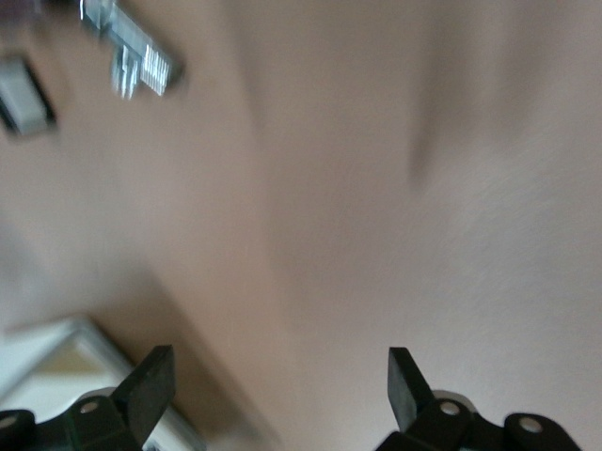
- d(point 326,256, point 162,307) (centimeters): 21.1
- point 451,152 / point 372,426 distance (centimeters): 26.9
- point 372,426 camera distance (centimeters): 33.6
